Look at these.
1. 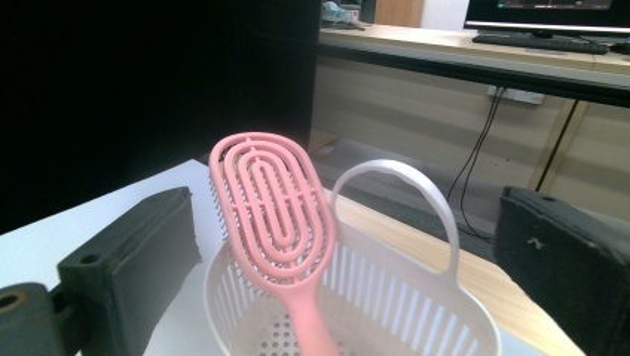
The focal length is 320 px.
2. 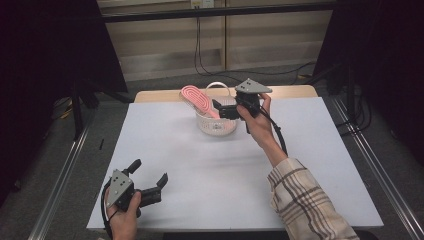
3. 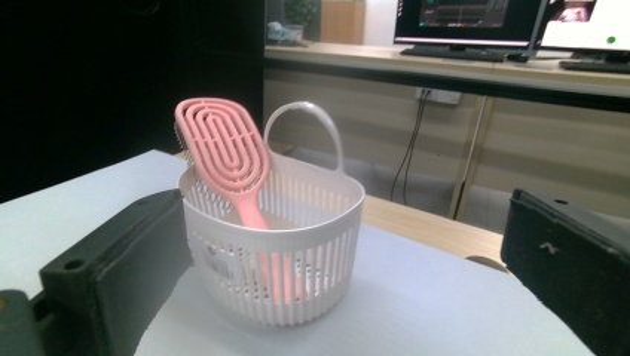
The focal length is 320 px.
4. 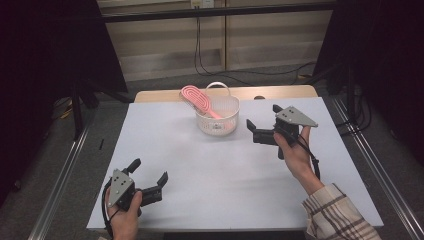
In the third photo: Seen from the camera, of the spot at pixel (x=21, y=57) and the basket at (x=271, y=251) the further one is the spot at pixel (x=21, y=57).
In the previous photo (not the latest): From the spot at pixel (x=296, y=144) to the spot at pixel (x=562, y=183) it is 1221 mm.
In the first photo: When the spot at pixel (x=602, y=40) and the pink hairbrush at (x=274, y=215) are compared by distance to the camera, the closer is the pink hairbrush at (x=274, y=215).
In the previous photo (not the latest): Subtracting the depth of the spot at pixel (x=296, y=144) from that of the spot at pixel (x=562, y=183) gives -624 mm.
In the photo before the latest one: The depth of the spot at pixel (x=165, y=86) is 1314 mm.
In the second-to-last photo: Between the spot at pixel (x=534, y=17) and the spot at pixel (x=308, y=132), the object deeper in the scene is the spot at pixel (x=308, y=132).
